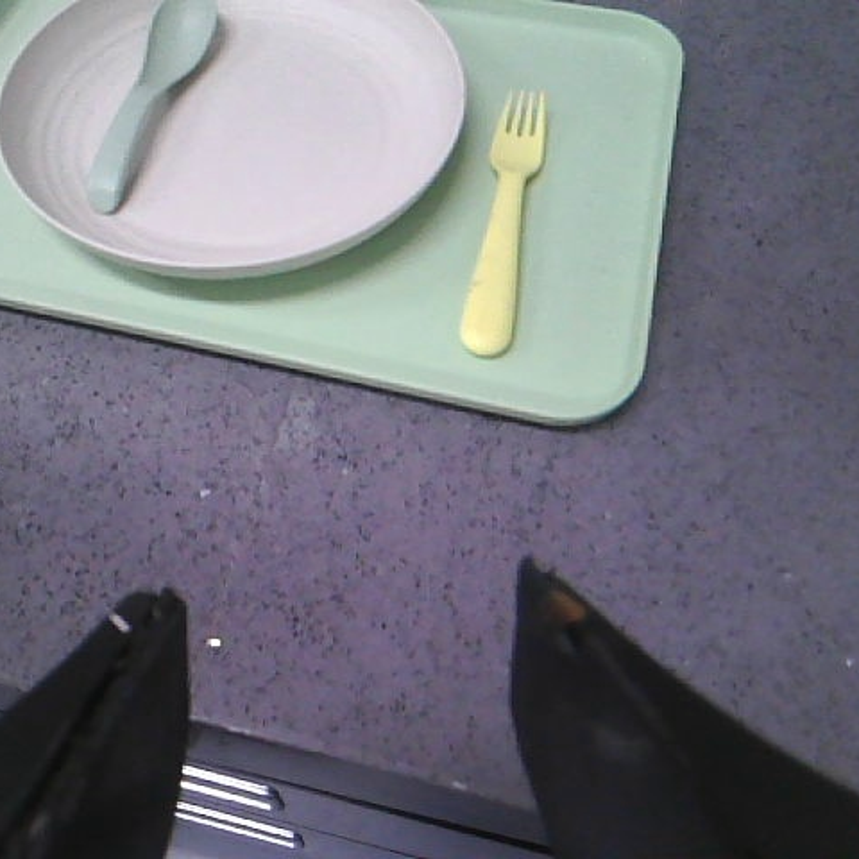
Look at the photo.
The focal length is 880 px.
- In this wrist-cam shot, is the fork located at column 518, row 144 right of the fingers?
= Yes.
- What lateral and vertical jog brings the TCP onto the line toward the plate located at column 319, row 120? Measure in mm. Leave out the unit. Use signs: + is left and up.
= (+10, +50)
- How much farther forward along the tool axis is the fork located at column 518, row 144 than the fingertips? Measure in mm. Leave out the unit.
= 354
- how far is the plate located at column 319, row 120 in front of gripper along the direction its pointing
Measure in mm. Leave out the unit.
= 377
